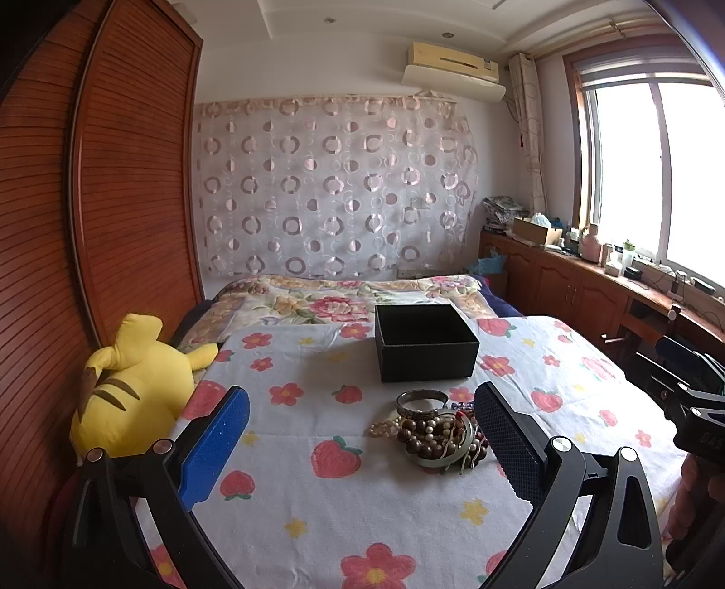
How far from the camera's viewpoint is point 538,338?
1.480 ft

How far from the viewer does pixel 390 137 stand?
1876 mm

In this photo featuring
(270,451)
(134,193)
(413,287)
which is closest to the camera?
(270,451)

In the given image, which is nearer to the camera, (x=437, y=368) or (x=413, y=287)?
(x=437, y=368)

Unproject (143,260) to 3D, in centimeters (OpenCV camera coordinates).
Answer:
(-77.0, -16.7, 75.0)

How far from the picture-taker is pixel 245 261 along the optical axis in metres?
2.12

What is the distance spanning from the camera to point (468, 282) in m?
1.47

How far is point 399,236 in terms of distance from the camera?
220.9 centimetres

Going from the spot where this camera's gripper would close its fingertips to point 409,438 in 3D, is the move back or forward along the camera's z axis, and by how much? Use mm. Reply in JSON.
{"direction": "forward", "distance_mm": 113}

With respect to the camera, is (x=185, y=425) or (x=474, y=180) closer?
(x=185, y=425)

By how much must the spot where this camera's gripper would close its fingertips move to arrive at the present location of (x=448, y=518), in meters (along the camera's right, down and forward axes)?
(0.073, 0.143, 0.047)

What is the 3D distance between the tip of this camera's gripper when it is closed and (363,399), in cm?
21.3

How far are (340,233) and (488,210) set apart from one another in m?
1.29

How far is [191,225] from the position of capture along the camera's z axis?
43.40 inches

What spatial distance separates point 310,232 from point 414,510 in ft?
6.93

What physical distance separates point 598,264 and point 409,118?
175.1 cm

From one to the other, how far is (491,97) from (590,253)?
5.113 feet

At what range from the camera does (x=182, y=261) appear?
1.06 m

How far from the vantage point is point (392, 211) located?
6.968 ft

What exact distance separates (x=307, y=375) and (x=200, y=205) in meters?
2.14

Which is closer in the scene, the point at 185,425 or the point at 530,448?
the point at 530,448

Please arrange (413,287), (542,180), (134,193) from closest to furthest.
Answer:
1. (134,193)
2. (413,287)
3. (542,180)

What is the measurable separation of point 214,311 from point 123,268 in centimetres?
48.9

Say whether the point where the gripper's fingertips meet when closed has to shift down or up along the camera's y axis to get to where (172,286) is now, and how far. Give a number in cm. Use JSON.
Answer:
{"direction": "up", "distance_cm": 12.5}

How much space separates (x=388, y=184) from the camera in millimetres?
2028

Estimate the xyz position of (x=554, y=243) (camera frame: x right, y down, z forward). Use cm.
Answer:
(134.9, -45.6, 157.9)

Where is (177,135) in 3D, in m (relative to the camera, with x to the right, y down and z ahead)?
(-0.803, -0.750, 0.837)
